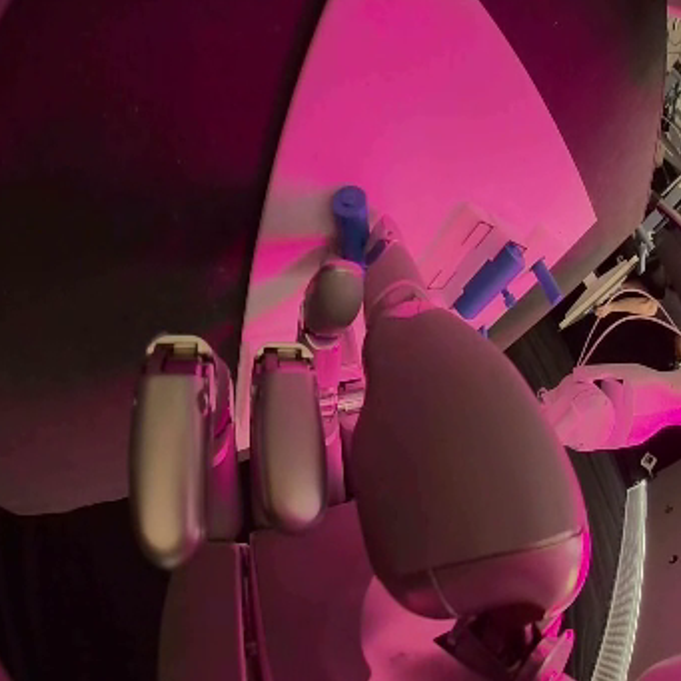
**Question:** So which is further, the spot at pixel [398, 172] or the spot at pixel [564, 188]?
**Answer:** the spot at pixel [564, 188]

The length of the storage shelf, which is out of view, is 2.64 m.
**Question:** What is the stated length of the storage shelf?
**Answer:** The stated length of the storage shelf is 2.64 m.

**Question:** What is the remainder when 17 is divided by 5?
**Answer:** The remainder is 2.

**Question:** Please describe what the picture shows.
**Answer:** Under a strong pink light, a robotic hand reaches towards a blue cylindrical object on a table, with more blue pieces and a pale item nearby.

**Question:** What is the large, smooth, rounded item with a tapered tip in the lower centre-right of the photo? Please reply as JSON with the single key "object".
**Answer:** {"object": "robotic thumb or finger"}

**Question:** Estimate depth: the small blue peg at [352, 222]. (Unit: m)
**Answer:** 0.105 m

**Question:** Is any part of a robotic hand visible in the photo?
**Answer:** Yes, it is.

